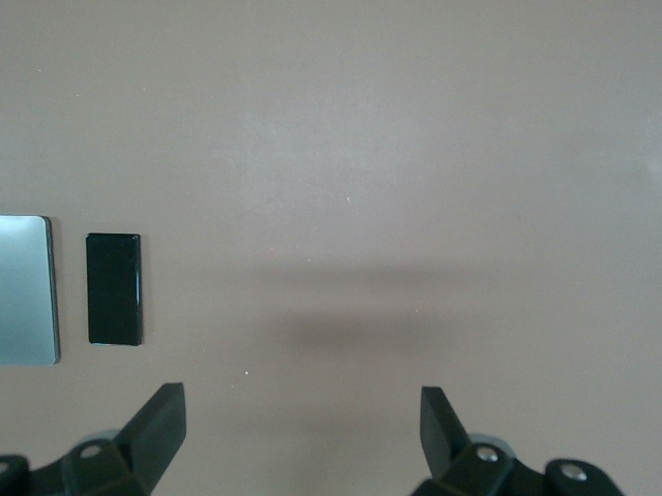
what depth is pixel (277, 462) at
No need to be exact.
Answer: Roughly 58 cm from the viewpoint.
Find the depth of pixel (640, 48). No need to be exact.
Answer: 51 cm, roughly.
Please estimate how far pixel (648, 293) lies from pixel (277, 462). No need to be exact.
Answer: Estimated: 58 cm.
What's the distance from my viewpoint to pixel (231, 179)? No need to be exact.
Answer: Depth: 54 cm.
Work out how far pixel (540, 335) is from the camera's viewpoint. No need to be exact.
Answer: Looks like 56 cm.
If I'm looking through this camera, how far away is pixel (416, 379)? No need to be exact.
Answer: The camera is 57 cm from pixel (416, 379).
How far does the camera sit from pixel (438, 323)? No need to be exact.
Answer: Depth: 56 cm.
